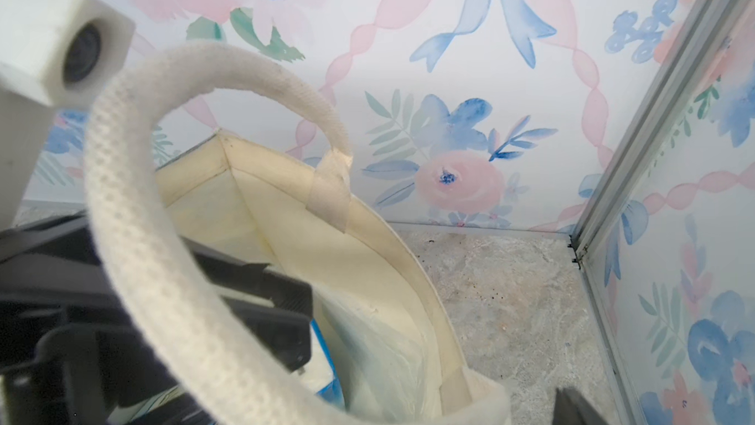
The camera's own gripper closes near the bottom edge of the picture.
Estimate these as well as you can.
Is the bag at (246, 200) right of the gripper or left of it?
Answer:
left
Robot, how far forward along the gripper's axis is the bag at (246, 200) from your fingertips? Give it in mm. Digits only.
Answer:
215
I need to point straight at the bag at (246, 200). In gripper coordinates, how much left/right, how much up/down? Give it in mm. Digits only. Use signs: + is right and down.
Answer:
[-158, 54]
